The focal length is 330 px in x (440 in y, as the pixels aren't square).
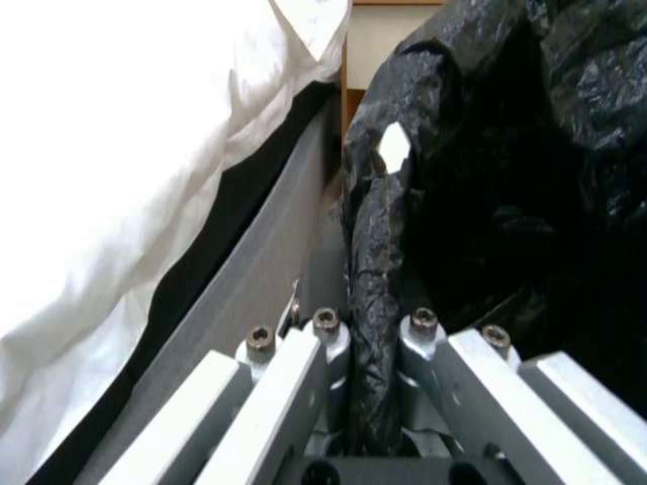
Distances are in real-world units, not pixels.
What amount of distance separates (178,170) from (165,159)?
0.019 m

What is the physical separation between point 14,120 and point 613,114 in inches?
11.73

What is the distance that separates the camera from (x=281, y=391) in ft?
0.244

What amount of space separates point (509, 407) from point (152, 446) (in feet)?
0.236

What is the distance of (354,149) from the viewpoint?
4.69 inches

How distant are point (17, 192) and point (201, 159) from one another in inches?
6.61

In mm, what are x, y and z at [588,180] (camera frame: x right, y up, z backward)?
(108, 19, -134)

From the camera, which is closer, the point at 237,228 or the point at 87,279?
the point at 87,279

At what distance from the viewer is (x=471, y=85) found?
131 millimetres

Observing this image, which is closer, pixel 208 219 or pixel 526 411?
pixel 526 411

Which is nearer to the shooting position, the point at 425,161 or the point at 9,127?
the point at 425,161

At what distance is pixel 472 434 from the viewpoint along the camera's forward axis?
77 mm

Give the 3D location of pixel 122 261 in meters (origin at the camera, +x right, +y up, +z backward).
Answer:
(-0.163, -0.012, -0.265)

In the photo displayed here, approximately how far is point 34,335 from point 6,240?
5.1 centimetres

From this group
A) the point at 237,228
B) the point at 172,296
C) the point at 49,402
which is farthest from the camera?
the point at 237,228

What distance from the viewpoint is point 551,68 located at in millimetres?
133

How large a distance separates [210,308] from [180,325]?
0.152 ft

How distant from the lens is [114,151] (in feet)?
0.816

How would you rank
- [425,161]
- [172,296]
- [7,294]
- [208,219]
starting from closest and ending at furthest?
[425,161]
[7,294]
[172,296]
[208,219]

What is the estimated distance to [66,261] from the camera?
0.717 ft

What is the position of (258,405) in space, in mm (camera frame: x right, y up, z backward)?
(-14, -27, -71)

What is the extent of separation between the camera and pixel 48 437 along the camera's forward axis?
234 mm

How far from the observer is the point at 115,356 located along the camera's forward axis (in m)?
0.272
